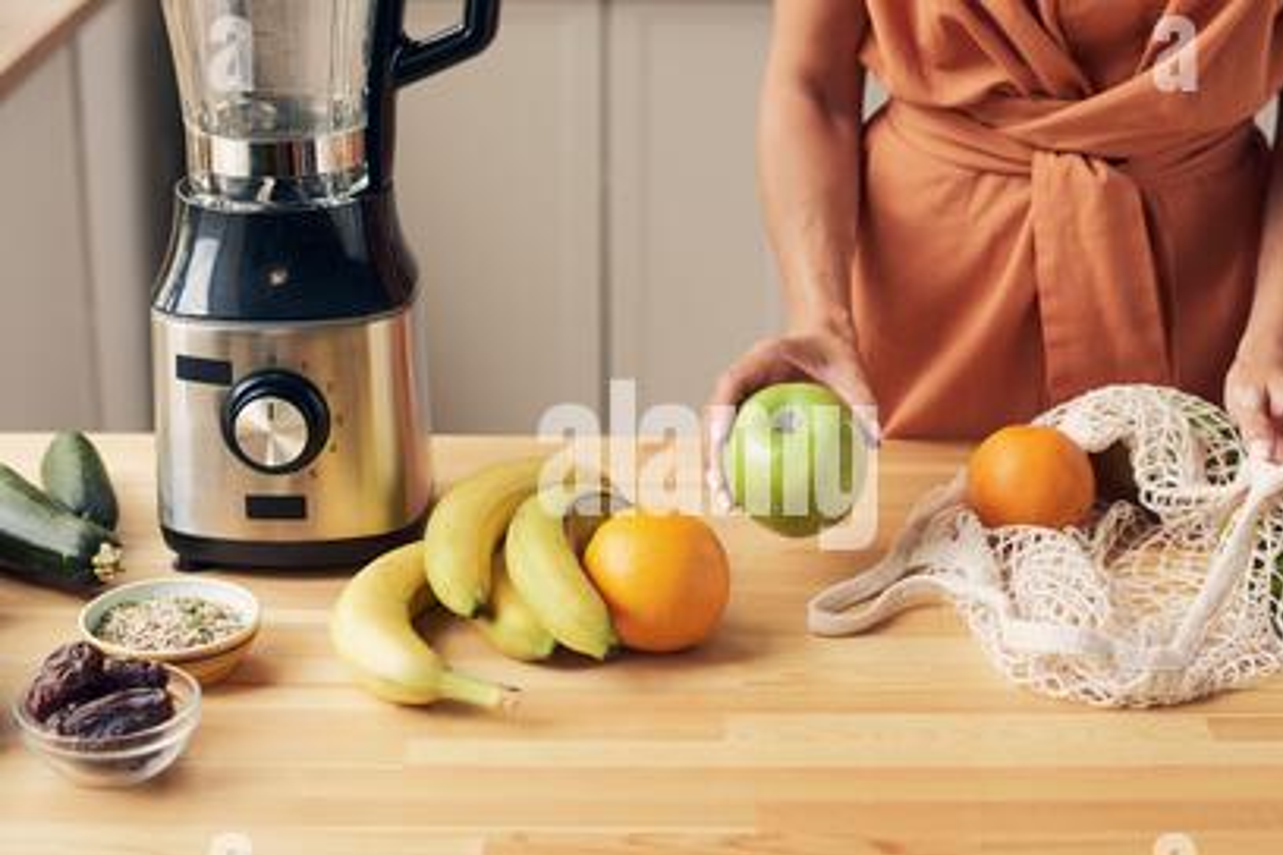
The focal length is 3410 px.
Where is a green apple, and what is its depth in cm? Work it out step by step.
Location: (797, 460)
Edges: (787, 385), (803, 535)
Apparent size = √((803 - 787)² + (535 - 385)²) = 151 px
Actual size ≈ 8.4 cm
Distance from the camera = focal length · actual size / apparent size = 3410 · 8.4 / 151 = 189.7 cm
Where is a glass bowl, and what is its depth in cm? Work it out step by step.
Location: (117, 749)
Edges: (29, 749), (199, 721)
Apparent size = √((199 - 29)² + (749 - 721)²) = 172 px
Actual size ≈ 8.5 cm
Distance from the camera = focal length · actual size / apparent size = 3410 · 8.5 / 172 = 168.5 cm
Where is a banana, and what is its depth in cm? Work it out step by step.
Location: (397, 639)
Edges: (353, 579), (488, 708)
Apparent size = √((488 - 353)² + (708 - 579)²) = 187 px
Actual size ≈ 9.8 cm
Distance from the camera = focal length · actual size / apparent size = 3410 · 9.8 / 187 = 178.7 cm
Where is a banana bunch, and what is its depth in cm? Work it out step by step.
Location: (479, 583)
Edges: (350, 667), (624, 501)
Apparent size = √((624 - 350)² + (667 - 501)²) = 320 px
Actual size ≈ 17.2 cm
Distance from the camera = focal length · actual size / apparent size = 3410 · 17.2 / 320 = 183.3 cm
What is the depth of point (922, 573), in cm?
190.3
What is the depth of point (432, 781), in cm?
170.1
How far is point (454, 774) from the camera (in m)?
1.708
